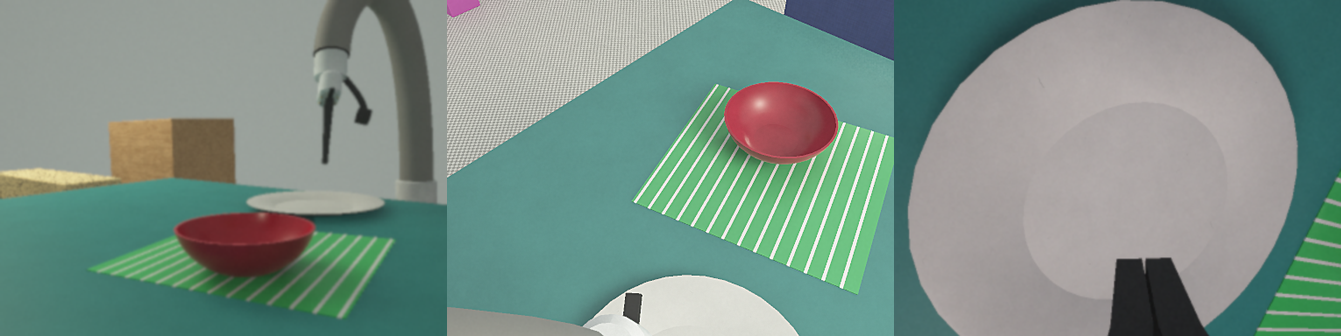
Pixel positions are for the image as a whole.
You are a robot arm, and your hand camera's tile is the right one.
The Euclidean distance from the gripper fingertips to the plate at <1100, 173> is 7.9 cm.
